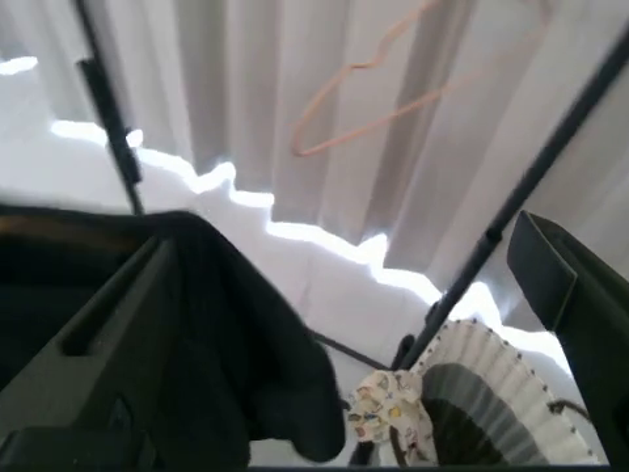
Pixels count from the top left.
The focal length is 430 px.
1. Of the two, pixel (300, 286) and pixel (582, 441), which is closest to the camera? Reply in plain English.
Between pixel (300, 286) and pixel (582, 441), the lens is nearest to pixel (582, 441).
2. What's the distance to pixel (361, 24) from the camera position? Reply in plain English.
From the viewpoint of this photo, pixel (361, 24) is 34.0 inches away.
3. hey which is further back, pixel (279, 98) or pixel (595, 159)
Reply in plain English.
As for pixel (279, 98) and pixel (595, 159), the farther away is pixel (279, 98).
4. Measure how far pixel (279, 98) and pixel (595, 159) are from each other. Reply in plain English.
A straight line from pixel (279, 98) to pixel (595, 159) would be 28.8 inches long.
